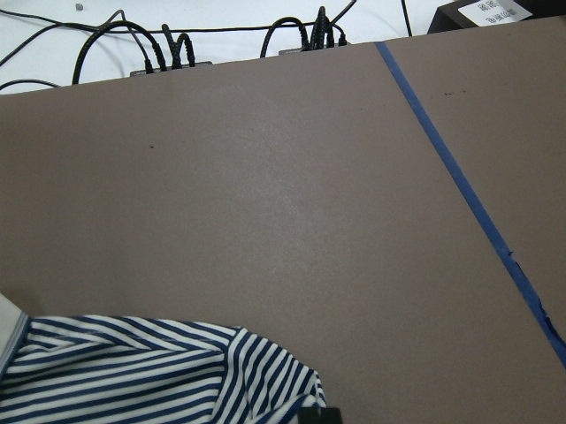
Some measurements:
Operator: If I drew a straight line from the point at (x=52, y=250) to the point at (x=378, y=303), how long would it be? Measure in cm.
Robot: 20.2 cm
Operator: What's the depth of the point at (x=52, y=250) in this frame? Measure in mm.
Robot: 250 mm
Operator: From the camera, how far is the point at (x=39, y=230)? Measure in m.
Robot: 0.256 m
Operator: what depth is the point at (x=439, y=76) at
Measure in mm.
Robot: 363 mm
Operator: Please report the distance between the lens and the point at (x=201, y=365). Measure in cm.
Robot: 21.6 cm
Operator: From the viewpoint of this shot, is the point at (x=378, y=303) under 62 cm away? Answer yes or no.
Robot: Yes
